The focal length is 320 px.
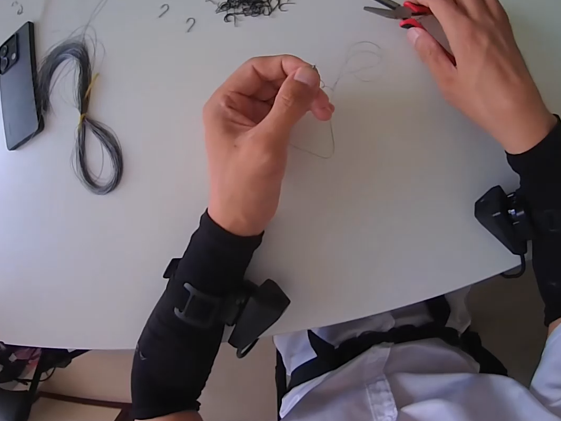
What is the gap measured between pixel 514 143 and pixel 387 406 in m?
0.265

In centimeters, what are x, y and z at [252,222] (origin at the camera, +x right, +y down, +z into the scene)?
(-2.0, 0.8, 22.6)

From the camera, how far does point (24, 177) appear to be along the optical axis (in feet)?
1.048

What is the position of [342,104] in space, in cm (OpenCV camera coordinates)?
(5.3, -8.8, 25.9)

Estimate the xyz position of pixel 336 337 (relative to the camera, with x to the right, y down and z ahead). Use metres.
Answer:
(0.079, 0.177, 0.422)

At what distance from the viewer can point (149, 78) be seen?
27.6cm

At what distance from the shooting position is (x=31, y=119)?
0.284 m

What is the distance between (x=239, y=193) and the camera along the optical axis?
0.210 meters

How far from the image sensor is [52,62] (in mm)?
278

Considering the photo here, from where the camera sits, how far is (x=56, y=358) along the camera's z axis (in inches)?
30.47

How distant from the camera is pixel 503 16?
0.612 feet

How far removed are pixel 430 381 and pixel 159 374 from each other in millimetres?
277

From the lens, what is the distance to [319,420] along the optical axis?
26.6 centimetres

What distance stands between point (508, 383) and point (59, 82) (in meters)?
0.574

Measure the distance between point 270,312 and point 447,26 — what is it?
26.7cm

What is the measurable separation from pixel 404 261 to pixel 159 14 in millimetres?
338

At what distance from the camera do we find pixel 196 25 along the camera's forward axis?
10.34 inches
